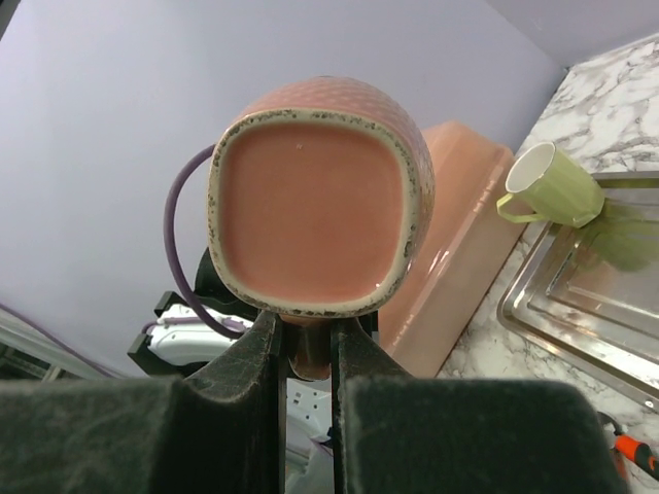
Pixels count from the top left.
**Question:** If a visual-servo error is the pink flowered ceramic mug located at <321, 182>'s pixel position minus the pale mug located at <563, 196>'s, does the x part of that error point right or left?
**Answer:** left

**Question:** To hide the pale mug located at <563, 196>, which half of the photo should you cover, the left or right?
**Answer:** right

